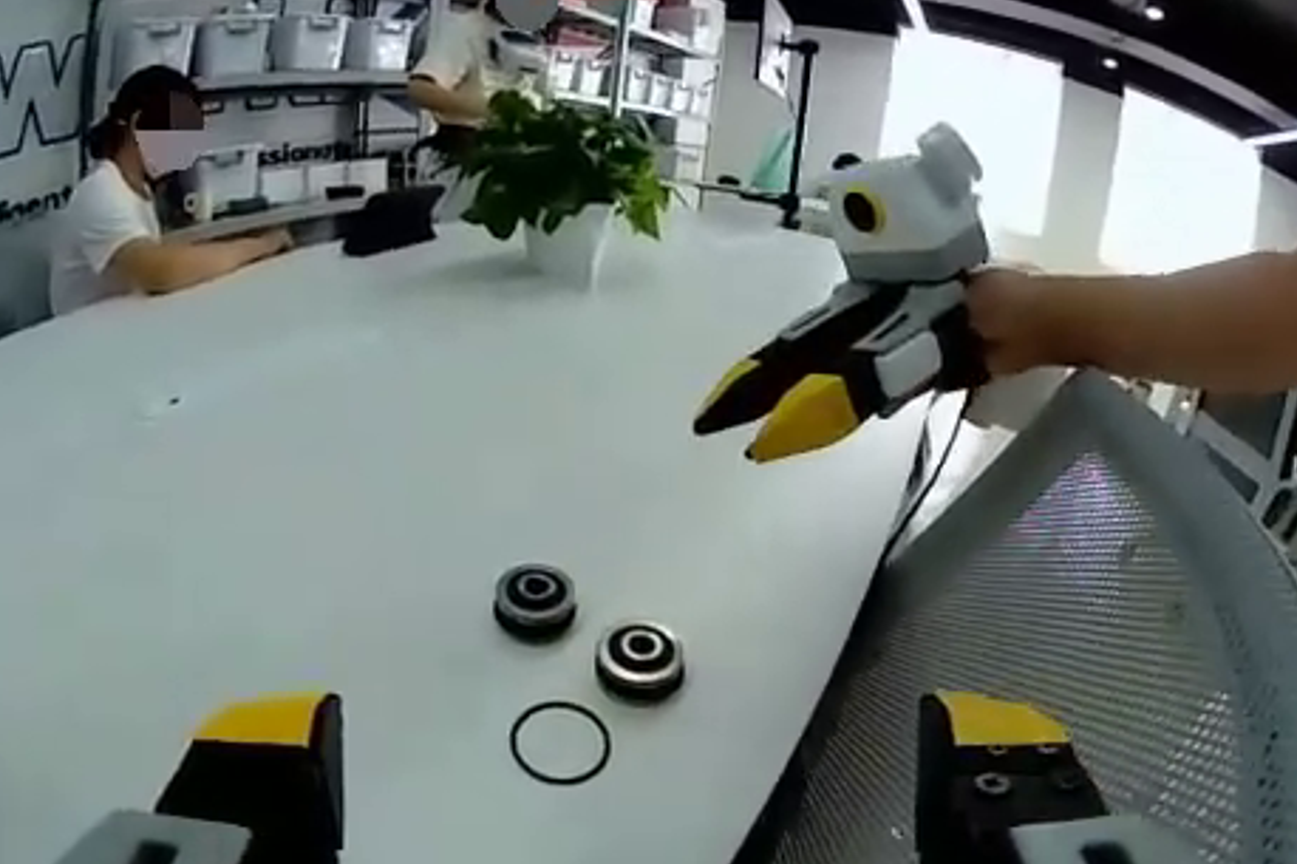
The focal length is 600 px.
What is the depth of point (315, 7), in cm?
201.9
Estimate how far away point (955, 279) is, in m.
0.264
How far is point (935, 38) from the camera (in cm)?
428.0
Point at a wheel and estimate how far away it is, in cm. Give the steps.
Position in the image: (536, 601)
Opposite edges: (494, 603), (576, 603)
Apparent span = 576 - 494 = 82 px
True span ≈ 4.2 cm
Distance = focal length * true span / apparent span = 600 * 4.2 / 82 = 30.7 cm
